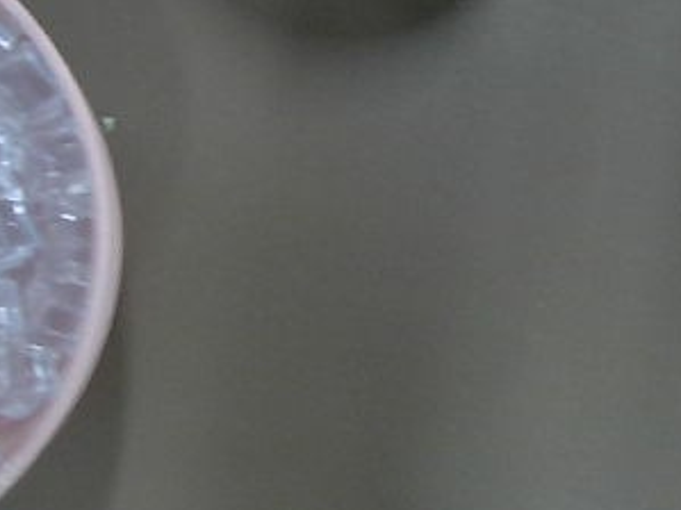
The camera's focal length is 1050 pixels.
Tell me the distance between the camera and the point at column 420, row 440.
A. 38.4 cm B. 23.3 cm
A

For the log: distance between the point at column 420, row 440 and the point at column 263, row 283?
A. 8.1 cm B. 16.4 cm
A

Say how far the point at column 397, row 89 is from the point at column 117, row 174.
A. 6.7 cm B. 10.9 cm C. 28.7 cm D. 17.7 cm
B

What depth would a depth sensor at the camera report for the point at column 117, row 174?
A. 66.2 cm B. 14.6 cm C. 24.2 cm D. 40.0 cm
D

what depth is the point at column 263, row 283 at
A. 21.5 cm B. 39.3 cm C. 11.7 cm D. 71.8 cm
B

